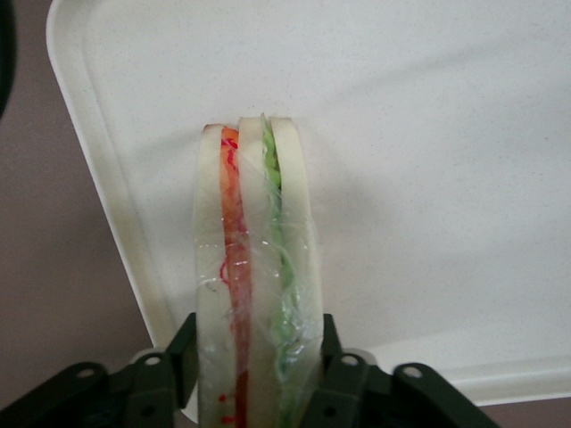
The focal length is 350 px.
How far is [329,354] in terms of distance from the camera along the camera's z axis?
0.398ft

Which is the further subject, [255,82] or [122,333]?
[122,333]

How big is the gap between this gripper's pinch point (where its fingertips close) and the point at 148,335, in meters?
0.099

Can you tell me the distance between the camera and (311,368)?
11.9 centimetres

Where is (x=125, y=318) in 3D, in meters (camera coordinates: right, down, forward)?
(-0.103, 0.064, 0.219)

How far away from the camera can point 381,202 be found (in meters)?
0.184

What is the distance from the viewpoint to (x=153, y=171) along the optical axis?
0.188 meters

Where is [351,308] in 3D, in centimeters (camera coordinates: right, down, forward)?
(3.7, 5.3, 20.2)

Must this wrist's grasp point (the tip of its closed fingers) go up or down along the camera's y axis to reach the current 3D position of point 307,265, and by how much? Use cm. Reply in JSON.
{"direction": "up", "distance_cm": 3.5}

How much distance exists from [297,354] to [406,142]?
11.6 centimetres

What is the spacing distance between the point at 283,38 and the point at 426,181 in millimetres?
101

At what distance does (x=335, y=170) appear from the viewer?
181 millimetres

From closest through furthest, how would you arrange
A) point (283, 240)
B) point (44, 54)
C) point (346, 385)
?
point (346, 385) < point (283, 240) < point (44, 54)

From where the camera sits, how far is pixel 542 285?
189 millimetres

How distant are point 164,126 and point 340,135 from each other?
9.2 centimetres

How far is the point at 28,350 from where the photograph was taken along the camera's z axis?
232mm

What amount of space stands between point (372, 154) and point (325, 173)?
2.6cm

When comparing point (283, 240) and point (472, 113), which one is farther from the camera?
point (472, 113)

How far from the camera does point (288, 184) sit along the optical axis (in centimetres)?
13.9

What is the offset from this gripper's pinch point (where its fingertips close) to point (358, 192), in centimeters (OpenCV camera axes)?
(4.9, -6.6, 1.9)

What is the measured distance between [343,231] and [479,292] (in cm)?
8.5

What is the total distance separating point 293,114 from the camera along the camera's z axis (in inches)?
6.88

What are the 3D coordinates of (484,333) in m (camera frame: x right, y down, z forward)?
(0.115, 0.067, 0.200)

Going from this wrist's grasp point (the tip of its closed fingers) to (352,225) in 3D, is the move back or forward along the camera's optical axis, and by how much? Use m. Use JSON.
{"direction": "forward", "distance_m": 0.025}

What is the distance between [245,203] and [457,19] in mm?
129

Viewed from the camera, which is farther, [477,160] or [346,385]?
[477,160]

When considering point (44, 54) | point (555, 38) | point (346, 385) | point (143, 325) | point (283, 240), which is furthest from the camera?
point (143, 325)
